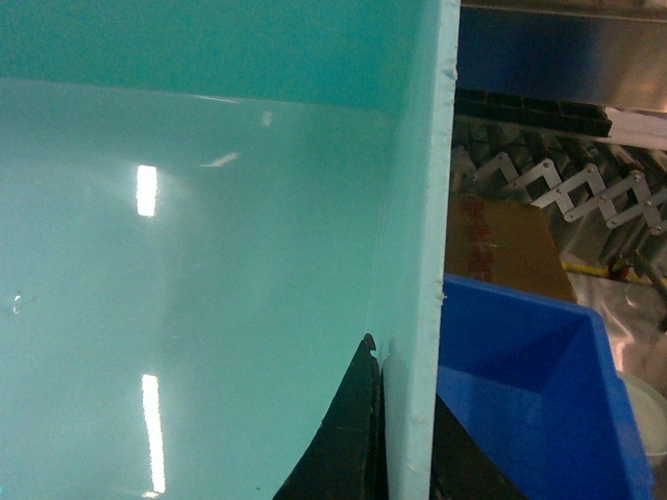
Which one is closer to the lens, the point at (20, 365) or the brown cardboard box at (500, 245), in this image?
Should be the point at (20, 365).
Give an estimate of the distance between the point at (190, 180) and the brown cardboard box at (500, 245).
About 0.910 metres apart.
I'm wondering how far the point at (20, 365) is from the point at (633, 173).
roughly 1.289 metres
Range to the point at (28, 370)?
Around 0.168 metres.
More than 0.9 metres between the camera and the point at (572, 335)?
No
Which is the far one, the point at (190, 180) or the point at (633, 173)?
Probably the point at (633, 173).
